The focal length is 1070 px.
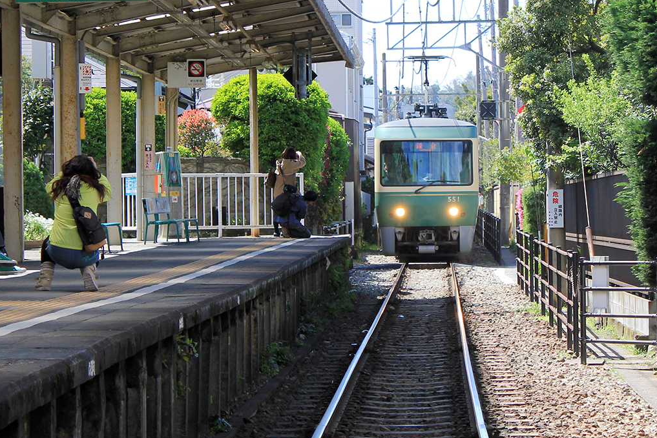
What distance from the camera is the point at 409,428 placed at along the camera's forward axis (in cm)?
826

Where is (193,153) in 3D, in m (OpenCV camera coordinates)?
(-3.29, -1.61, 26.65)

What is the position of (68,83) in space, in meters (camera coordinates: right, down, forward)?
(-3.23, -1.70, 13.69)

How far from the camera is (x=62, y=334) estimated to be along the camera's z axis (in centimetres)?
583

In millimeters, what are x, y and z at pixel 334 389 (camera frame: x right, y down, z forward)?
(56, 1565, 9854)

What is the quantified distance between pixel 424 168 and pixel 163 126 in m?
6.53

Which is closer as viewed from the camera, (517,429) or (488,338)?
(517,429)

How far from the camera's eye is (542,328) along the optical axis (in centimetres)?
1423

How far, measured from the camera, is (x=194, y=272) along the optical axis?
10.9 m

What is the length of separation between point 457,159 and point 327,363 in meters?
12.7

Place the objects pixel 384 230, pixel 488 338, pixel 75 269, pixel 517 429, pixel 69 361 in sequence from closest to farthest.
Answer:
pixel 69 361
pixel 517 429
pixel 75 269
pixel 488 338
pixel 384 230

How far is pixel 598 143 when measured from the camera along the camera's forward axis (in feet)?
53.6

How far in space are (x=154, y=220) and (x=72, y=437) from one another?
36.6 ft

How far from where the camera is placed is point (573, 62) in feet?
63.0

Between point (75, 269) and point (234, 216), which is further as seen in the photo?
point (234, 216)

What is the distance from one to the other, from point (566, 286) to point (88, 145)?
60.9 feet

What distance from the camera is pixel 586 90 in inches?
637

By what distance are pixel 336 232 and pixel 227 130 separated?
5.15m

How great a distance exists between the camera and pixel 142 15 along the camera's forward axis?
14.6m

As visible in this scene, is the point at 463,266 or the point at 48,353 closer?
the point at 48,353

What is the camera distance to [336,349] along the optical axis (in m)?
12.7

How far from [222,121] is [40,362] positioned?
22.1 meters

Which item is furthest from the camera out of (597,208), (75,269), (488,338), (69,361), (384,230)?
(384,230)
